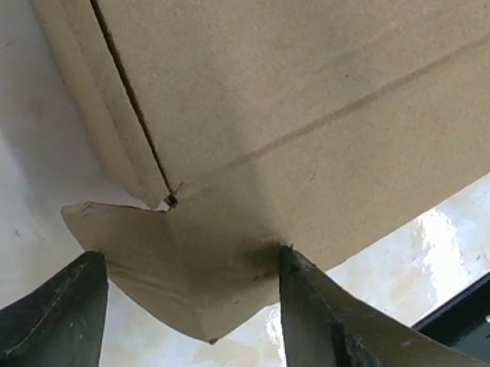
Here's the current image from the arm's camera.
am i left of the box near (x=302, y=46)
Answer: yep
The box is how far from the camera? Give it in meters.
Answer: 0.125 m
